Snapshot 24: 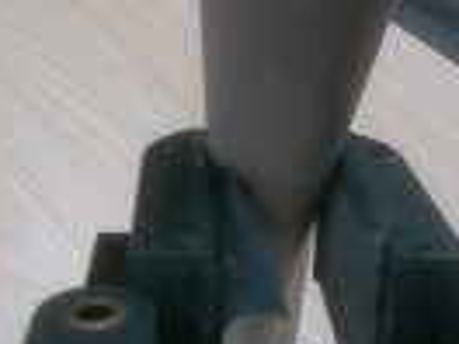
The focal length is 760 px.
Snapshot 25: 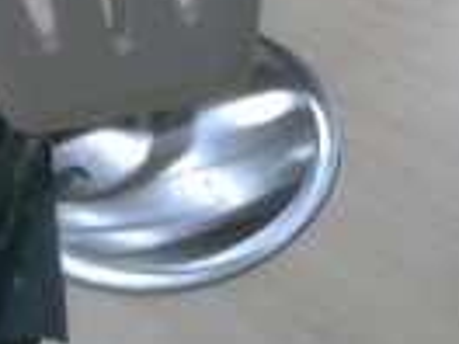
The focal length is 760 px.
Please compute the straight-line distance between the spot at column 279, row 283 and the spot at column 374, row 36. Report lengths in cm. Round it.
14cm.

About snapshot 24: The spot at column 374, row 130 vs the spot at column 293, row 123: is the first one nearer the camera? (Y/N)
N.

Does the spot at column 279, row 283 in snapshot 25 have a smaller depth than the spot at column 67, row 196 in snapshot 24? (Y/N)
Y.

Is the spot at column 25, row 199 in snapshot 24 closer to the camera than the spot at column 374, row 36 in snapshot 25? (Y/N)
N.

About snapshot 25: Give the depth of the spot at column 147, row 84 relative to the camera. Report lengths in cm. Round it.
18cm.

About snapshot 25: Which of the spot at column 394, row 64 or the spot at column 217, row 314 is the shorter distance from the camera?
The spot at column 217, row 314.

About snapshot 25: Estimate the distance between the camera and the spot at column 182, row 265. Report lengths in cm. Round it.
27cm.

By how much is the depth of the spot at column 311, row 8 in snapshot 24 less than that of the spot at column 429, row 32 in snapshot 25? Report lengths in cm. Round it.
28cm.

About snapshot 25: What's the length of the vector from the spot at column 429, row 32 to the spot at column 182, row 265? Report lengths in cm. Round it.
17cm.

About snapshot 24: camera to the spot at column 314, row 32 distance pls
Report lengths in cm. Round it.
7cm.

